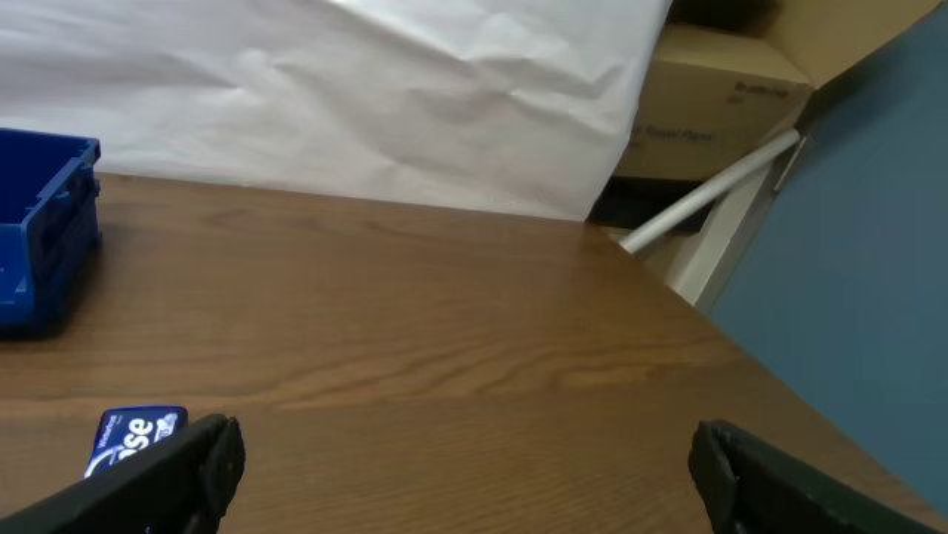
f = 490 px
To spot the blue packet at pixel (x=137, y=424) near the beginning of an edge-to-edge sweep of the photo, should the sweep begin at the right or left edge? left
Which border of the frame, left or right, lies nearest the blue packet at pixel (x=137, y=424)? left
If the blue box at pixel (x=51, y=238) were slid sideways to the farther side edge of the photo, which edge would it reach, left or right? right
